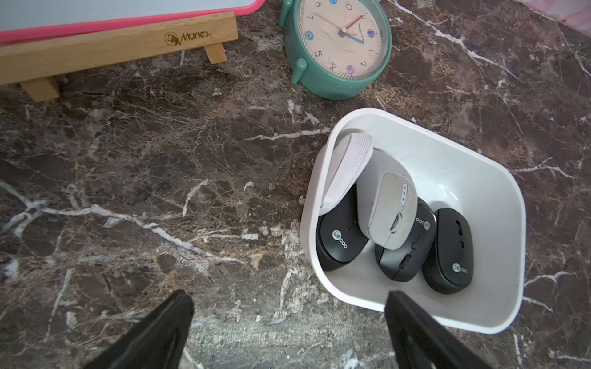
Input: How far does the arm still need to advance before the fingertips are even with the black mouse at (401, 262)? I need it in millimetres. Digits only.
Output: 105
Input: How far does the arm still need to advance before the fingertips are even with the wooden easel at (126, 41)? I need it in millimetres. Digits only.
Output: 124
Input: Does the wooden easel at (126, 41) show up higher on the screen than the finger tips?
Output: yes
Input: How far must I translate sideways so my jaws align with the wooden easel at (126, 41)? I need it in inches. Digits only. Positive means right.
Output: -4.9
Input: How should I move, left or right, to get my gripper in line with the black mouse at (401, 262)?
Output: right
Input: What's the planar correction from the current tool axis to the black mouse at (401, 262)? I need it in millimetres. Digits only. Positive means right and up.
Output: (125, -88)
